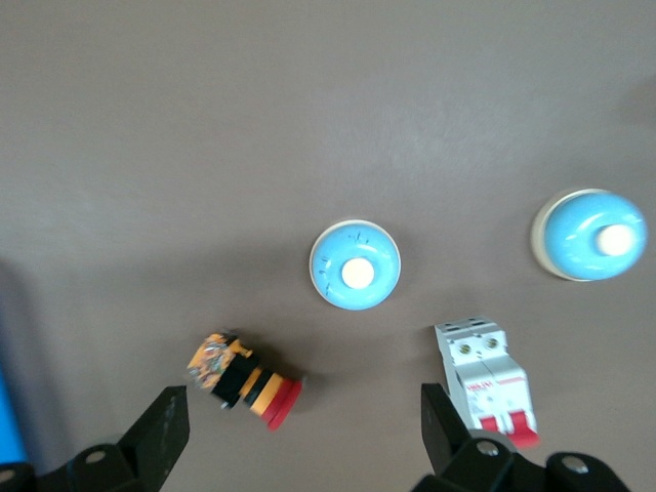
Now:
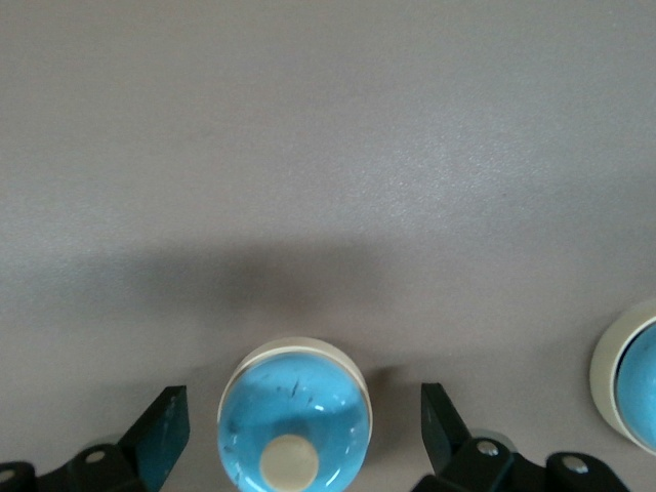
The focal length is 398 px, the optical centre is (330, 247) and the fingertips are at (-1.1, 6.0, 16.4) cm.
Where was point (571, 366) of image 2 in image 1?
[519, 232]
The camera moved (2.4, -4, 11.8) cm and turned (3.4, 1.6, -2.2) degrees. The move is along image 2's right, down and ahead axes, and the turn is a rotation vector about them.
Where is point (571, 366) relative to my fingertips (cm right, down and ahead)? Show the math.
In image 1: (519, 232)
Lens distortion: small
With the camera's turn undone = (519, 232) rotated by (-3.4, -1.6, 2.2) degrees = (506, 263)
Shift in y = 263 − 366 = -103 px
Pixels from centre = 263 − 247 = 16 px
Depth = (focal length × move down − pixels from centre × move ahead) ÷ shift = (398 × (-4) − 16 × 11.8) ÷ (-103) = (-1592 − 188.8) ÷ (-103) = -1780.8 ÷ (-103) = 17.3 cm
Right of the camera = (x − centre x) × depth ÷ focal length = (571 − 330) × 17.3 ÷ 398 = 10.5 cm
Down from the camera = (y − centre y) × depth ÷ focal length = (366 − 247) × 17.3 ÷ 398 = 5.2 cm
From the fingertips = (right, down, depth) − fingertips = (10.5, 5.2, 17.3) − (-1.1, 6.0, 16.4) = (11.6, -0.8, 0.9) cm
Between the fingers? no
